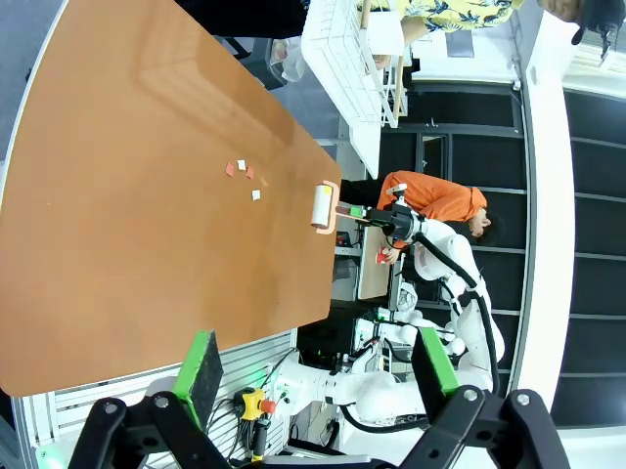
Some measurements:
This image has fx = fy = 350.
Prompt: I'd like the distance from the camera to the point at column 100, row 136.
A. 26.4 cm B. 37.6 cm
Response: B. 37.6 cm

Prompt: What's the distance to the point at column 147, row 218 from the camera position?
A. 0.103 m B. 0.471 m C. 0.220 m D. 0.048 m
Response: B. 0.471 m

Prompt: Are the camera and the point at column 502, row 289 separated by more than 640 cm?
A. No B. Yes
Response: A. No

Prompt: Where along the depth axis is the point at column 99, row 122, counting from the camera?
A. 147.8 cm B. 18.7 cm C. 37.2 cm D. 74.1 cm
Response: C. 37.2 cm

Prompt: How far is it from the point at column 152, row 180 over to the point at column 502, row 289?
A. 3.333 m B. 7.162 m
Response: A. 3.333 m

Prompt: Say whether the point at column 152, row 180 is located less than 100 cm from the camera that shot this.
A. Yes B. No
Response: A. Yes

